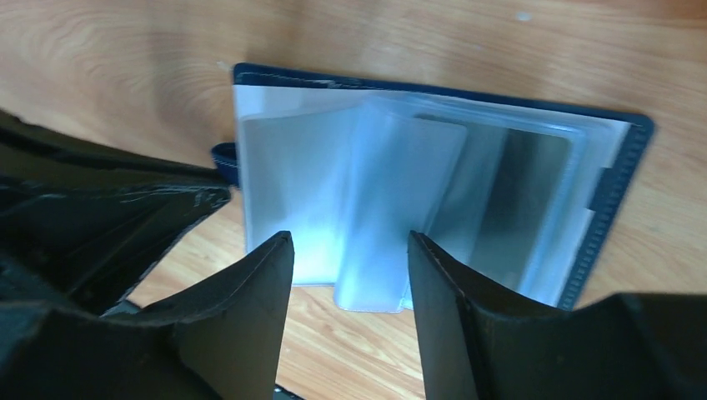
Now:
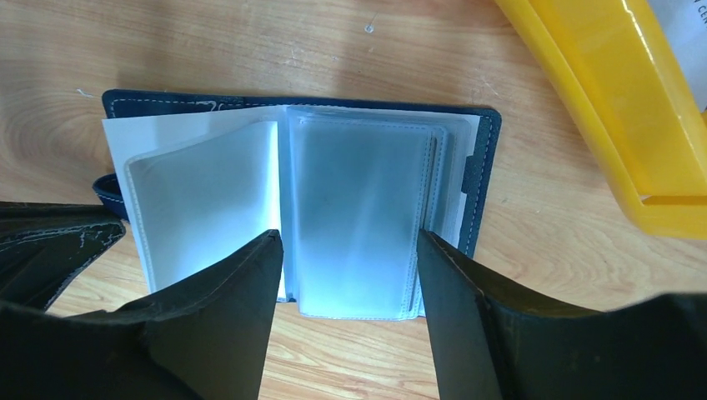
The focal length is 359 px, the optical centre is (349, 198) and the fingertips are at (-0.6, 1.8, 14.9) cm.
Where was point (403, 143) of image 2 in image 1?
[524, 144]
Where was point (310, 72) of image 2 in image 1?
[444, 60]
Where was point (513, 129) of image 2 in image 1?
[686, 145]
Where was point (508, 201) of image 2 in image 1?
[660, 230]
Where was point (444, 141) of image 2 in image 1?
[578, 147]
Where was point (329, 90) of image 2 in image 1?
[458, 80]
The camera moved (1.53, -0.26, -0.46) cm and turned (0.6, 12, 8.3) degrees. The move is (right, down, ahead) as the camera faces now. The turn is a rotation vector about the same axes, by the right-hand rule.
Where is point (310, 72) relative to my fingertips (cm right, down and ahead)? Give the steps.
Same point in image 1: (444, 60)
Lens distortion: small
With the camera's turn undone = (444, 60) rotated by (-0.6, -12, -8.3) degrees = (347, 61)
Disparity in x = 347 - 310 = 37 px
Pixels from centre = 347 - 349 = -2 px
Depth = (focal length * move right - pixels from centre * move ahead) / disparity = (359 * 1.53 - (-2) * (-0.46)) / 37 = (549.27 - 0.92) / 37 = 548.35 / 37 = 14.8 cm
Right of the camera = (x - centre x) * depth / focal length = (310 - 349) * 14.8 / 359 = -1.6 cm
Down from the camera = (y - centre y) * depth / focal length = (72 - 198) * 14.8 / 359 = -5.2 cm
From the fingertips = (right, down, depth) - fingertips = (-1.6, -5.2, 14.8) - (-0.6, 1.8, 14.9) = (-1.0, -7.0, -0.1) cm
Between the fingers? no
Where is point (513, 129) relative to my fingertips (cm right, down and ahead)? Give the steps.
Same point in image 1: (686, 145)
Lens distortion: small
With the camera's turn undone = (686, 145) rotated by (-0.6, -12, -8.3) degrees = (557, 120)
Disparity in x = 557 - 513 = 44 px
Pixels from centre = 557 - 349 = 208 px
Depth = (focal length * move right - pixels from centre * move ahead) / disparity = (359 * 1.53 - 208 * (-0.46)) / 44 = (549.27 - (-95.68)) / 44 = 644.95 / 44 = 14.7 cm
Right of the camera = (x - centre x) * depth / focal length = (513 - 349) * 14.7 / 359 = 6.7 cm
Down from the camera = (y - centre y) * depth / focal length = (129 - 198) * 14.7 / 359 = -2.8 cm
From the fingertips = (right, down, depth) - fingertips = (6.7, -2.8, 14.7) - (-0.6, 1.8, 14.9) = (7.3, -4.6, -0.2) cm
Between the fingers? no
